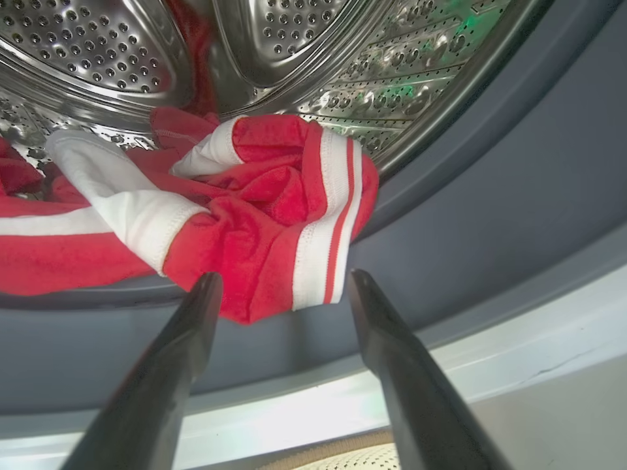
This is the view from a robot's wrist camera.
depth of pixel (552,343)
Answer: 14.8 cm
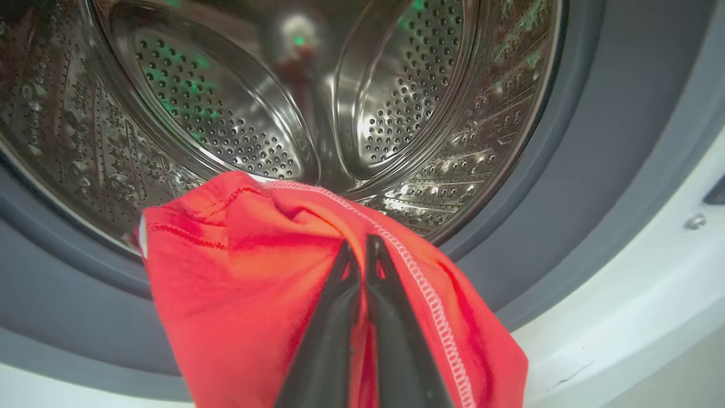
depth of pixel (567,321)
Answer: 15.3 cm
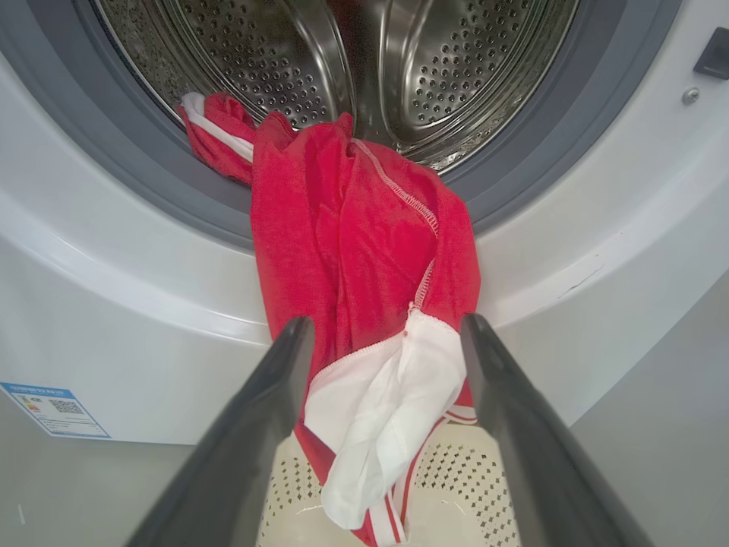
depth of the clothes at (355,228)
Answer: 24.2 cm
